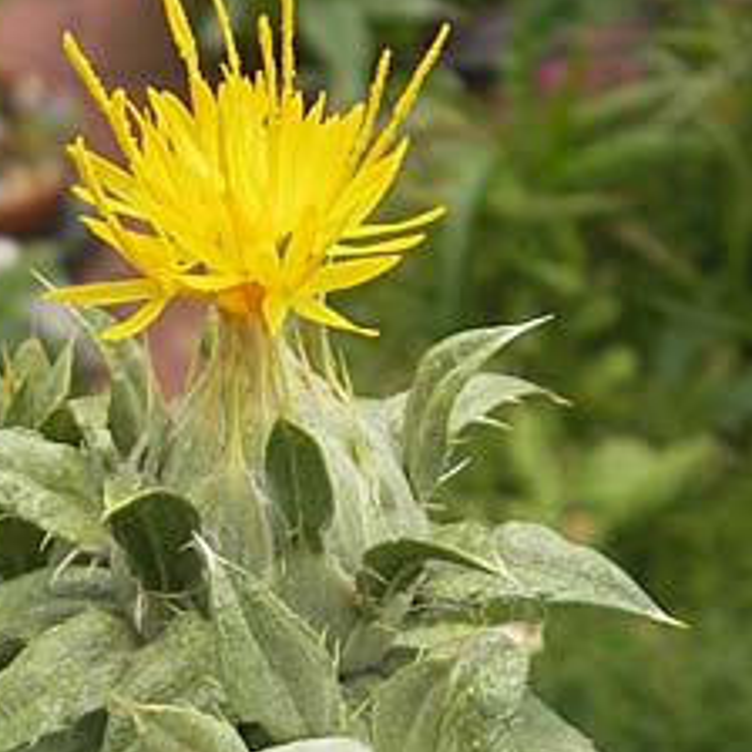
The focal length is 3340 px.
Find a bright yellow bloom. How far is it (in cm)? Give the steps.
Pixel: (243, 182)
Opposite edges: (82, 199), (401, 162)
Apparent span = sqrt((401 - 82)**2 + (199 - 162)**2) = 321 px
Actual span ~ 3.0 cm
Distance from the camera = focal length * actual span / apparent span = 3340 * 3.0 / 321 = 31.2 cm
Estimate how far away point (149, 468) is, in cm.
32.6
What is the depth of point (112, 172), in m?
0.307
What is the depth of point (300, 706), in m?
0.313
